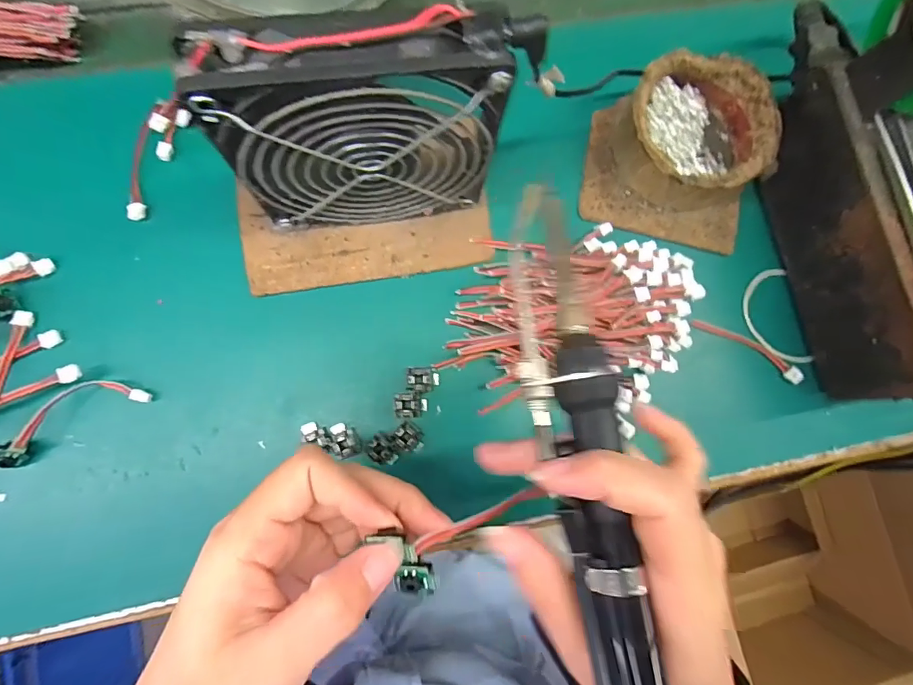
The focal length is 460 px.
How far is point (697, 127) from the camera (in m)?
0.261
